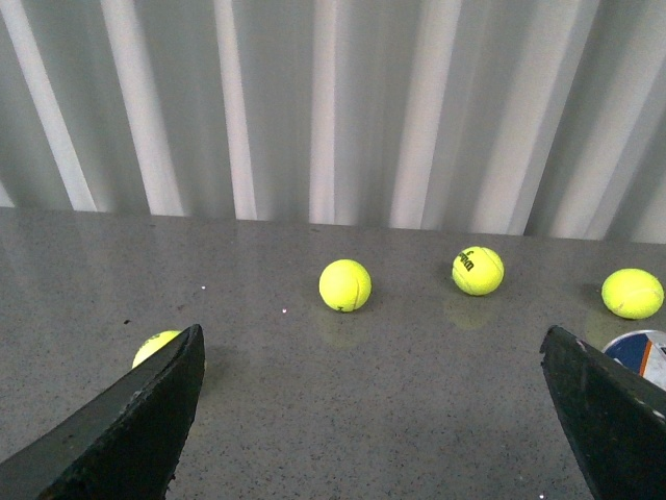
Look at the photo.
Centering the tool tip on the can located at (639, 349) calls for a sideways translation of 9.2 inches to the right.
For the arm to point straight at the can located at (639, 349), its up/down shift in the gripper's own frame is 6.2 inches down.
